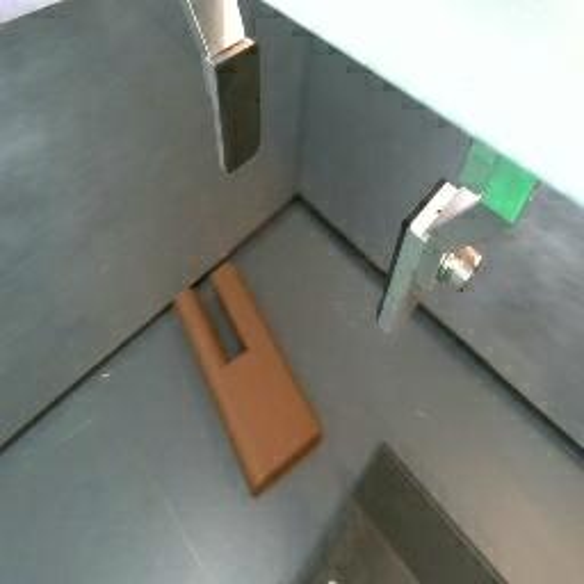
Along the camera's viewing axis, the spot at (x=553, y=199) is 11 inches out.
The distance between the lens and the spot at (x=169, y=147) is 13 inches.
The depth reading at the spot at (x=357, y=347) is 13 inches.
